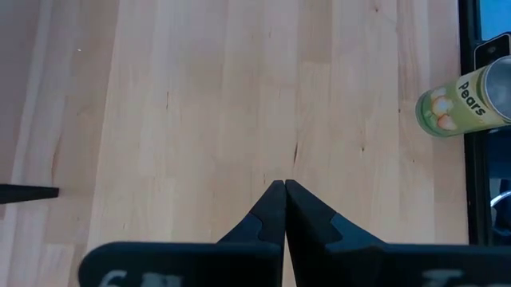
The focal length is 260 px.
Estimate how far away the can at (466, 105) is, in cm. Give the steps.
Physical size ≈ 6.4 cm
Edge pixels: (461, 76), (472, 131)
Size in pixels = √((472 - 461)² + (131 - 76)²) = 56 px
Distance = focal length × physical size / size in pixels = 260 × 6.4 / 56 = 29.7 cm
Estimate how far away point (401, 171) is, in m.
0.34
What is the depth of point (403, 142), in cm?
34.0
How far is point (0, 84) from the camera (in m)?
0.31
